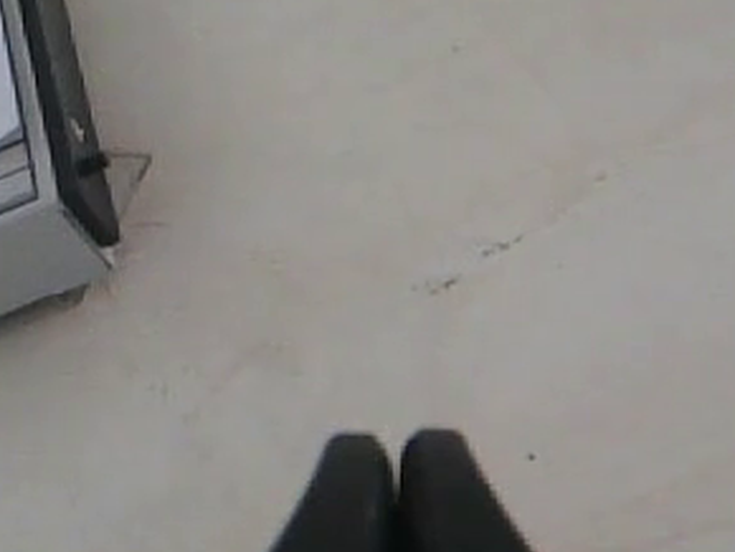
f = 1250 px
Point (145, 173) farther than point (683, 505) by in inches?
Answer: by 2.9 inches
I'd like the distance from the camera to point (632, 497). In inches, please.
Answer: About 9.8 inches from the camera.
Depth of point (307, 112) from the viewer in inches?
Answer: Depth: 12.5 inches.
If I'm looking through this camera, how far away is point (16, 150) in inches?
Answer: It's roughly 11.1 inches from the lens.
